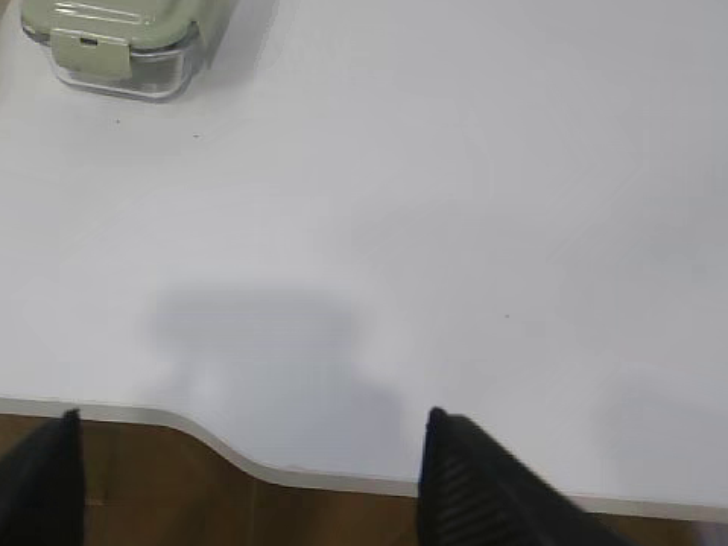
relative position of the lunch box at (129, 25) wrt fingertips in gripper coords The lunch box at (129, 25) is 5.9cm left, 4.5cm up and 34.1cm forward.
Determine whether the curved cut-out at (254, 466) is within 50cm of the end-effector fingertips. Return a boolean. True
